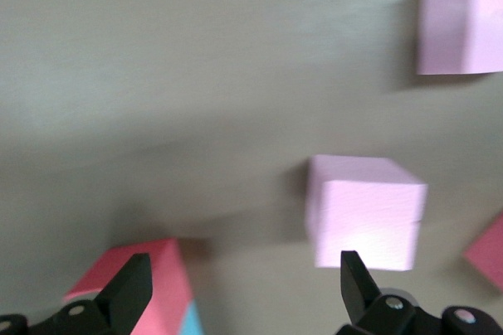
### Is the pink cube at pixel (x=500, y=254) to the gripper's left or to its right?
right

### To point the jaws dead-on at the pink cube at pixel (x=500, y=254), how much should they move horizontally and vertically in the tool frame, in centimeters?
19.2 to the right and 3.8 down

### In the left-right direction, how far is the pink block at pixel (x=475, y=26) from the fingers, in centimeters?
13.0 to the right

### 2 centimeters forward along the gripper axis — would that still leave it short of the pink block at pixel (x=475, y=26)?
Yes

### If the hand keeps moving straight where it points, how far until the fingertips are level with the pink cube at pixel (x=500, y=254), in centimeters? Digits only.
7.6

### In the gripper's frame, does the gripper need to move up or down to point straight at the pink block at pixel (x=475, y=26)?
up

